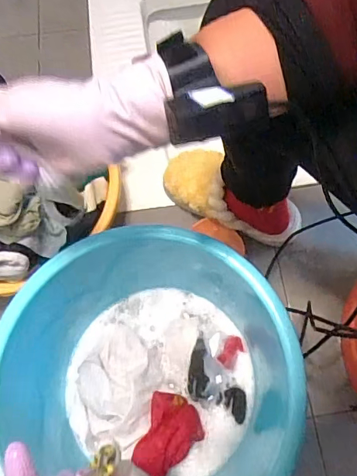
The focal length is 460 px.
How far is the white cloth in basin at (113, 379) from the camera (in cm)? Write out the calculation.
Opposite edges: (121, 323), (122, 449)
True size ~ 16.0 cm
Size in pixels = sqrt((122 - 121)**2 + (449 - 323)**2) = 126 px
Distance from the camera = focal length * true size / size in pixels = 460 * 16.0 / 126 = 58.4 cm
